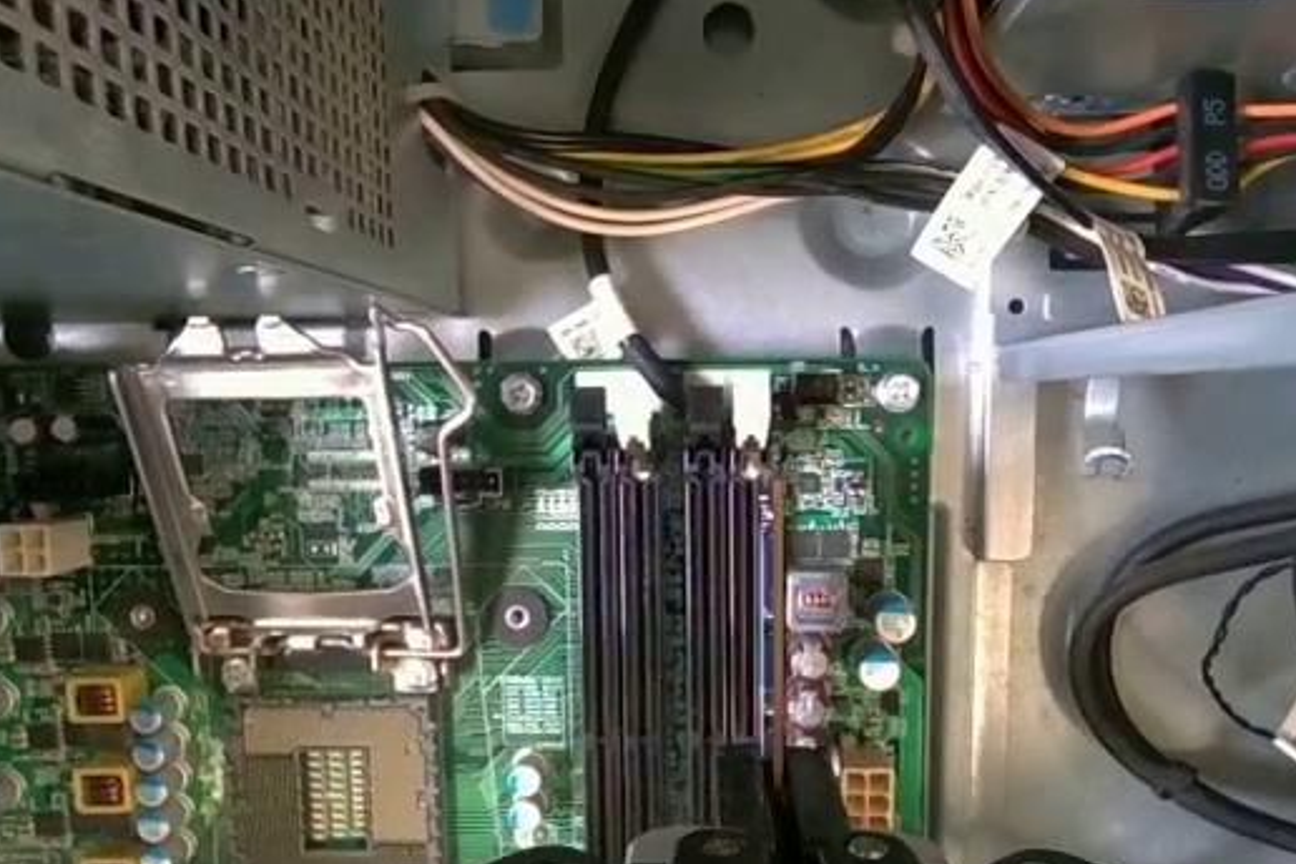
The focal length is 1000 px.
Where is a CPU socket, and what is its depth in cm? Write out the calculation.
Position in the image: (332, 782)
Edges: (233, 803), (429, 798)
Apparent span = √((429 − 233)² + (803 − 798)²) = 196 px
Physical span ≈ 4.0 cm
Distance from the camera = focal length × physical span / apparent span = 1000 × 4.0 / 196 = 20.4 cm
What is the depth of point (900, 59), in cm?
19.4
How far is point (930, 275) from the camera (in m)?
0.198
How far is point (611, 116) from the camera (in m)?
0.194
